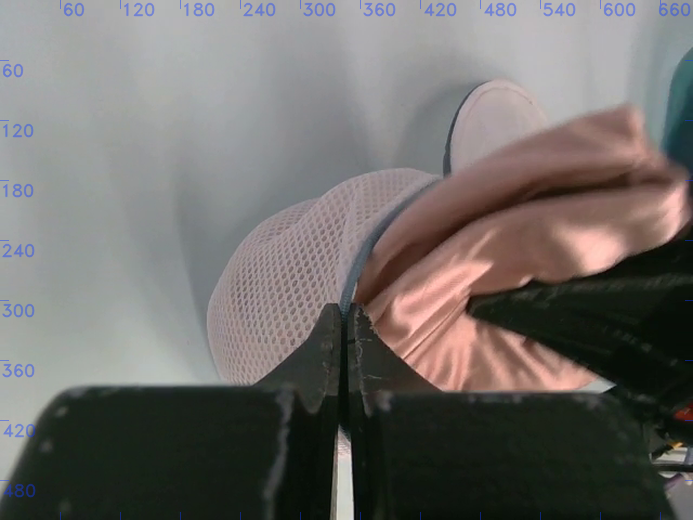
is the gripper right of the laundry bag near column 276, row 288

Yes

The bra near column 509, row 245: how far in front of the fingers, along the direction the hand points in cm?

1.9

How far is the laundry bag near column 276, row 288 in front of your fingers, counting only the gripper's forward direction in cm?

2.3

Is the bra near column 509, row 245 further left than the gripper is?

No

